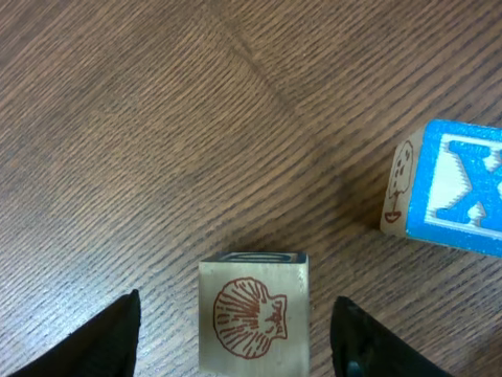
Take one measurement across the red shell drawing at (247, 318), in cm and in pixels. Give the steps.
Real size ≈ 1.9 cm
Edges: (213, 318), (284, 318)
Size in pixels = 284 - 213 = 71 px
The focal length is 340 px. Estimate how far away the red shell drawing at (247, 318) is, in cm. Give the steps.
Depth = focal length * real size / size in pixels = 340 * 1.9 / 71 = 9.1 cm
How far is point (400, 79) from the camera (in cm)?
11.4
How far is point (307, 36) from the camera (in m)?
0.122
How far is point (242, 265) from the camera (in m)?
0.090
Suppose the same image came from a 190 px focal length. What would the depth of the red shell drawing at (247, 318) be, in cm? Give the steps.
Depth = focal length * real size / size in pixels = 190 * 1.9 / 71 = 5.1 cm
